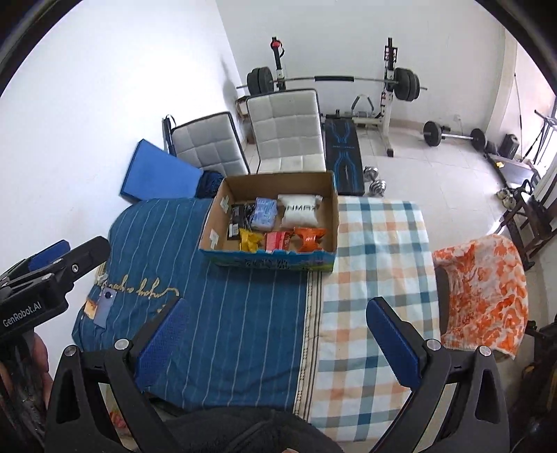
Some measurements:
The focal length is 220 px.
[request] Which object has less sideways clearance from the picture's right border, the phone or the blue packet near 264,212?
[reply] the blue packet
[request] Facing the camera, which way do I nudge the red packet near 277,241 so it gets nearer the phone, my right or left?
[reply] right
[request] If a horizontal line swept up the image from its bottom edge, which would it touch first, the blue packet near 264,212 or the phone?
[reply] the phone
